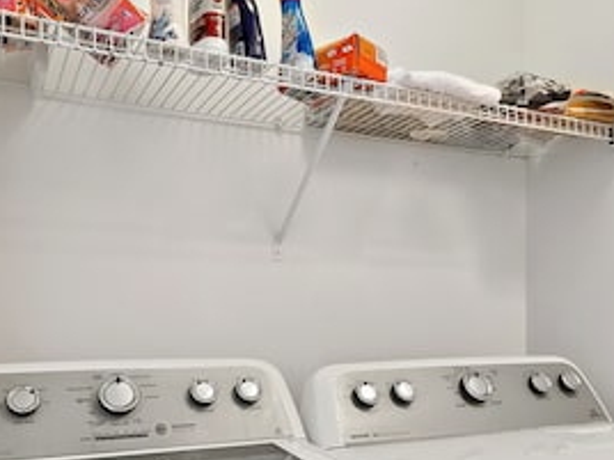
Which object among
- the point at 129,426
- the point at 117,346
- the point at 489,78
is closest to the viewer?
the point at 129,426

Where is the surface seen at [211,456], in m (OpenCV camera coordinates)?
(-0.20, 0.47, 1.24)

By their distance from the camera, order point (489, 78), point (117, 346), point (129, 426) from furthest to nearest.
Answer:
point (489, 78), point (117, 346), point (129, 426)

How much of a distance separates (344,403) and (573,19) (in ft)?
4.75

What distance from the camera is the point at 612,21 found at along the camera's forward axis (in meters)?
1.96

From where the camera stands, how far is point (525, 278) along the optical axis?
7.02 ft

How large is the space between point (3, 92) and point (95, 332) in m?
0.59

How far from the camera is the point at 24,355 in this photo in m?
1.46

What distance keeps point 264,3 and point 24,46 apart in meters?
0.73

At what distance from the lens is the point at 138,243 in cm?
162

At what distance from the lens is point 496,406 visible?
1.59 m

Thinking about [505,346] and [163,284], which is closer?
[163,284]

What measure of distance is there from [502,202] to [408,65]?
54 cm

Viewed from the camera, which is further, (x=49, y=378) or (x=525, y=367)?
(x=525, y=367)

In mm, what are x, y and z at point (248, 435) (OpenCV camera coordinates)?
(-128, 459, 1334)

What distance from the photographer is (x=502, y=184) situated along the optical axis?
215cm

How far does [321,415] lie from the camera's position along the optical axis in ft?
4.62

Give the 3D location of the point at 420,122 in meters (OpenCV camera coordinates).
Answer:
(0.31, -0.28, 1.82)

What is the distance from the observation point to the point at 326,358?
178 cm

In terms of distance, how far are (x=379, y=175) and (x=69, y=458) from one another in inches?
47.1

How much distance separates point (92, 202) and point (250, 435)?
698 mm

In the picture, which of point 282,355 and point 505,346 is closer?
point 282,355

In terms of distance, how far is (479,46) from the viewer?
2219mm
